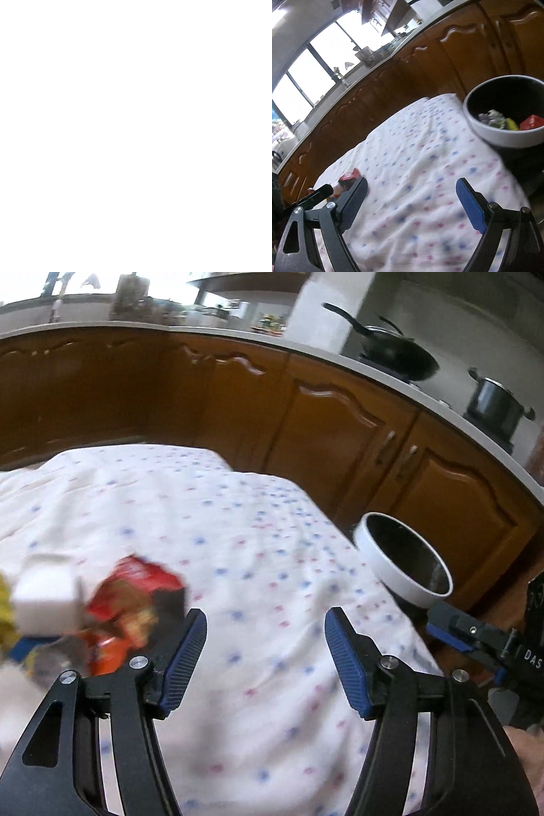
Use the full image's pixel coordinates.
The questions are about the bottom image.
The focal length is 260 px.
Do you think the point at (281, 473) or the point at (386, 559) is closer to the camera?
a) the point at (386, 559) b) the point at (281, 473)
a
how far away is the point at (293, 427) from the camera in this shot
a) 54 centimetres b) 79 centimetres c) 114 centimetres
b
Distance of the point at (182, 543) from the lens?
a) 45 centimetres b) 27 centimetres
b
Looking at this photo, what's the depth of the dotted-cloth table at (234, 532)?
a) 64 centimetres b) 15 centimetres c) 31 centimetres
c
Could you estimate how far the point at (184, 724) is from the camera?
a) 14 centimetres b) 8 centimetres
a
